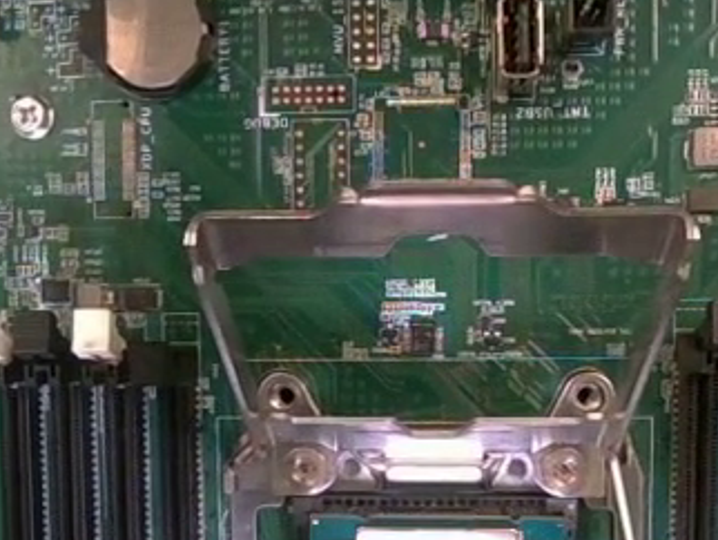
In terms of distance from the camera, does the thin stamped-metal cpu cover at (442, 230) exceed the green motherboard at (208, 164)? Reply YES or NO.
NO
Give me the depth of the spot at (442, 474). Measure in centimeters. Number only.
15.3
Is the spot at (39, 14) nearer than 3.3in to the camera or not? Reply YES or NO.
NO
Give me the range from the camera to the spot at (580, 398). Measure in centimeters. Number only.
15.7
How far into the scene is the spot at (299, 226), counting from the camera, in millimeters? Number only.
106
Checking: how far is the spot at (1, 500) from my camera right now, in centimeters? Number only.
16.1
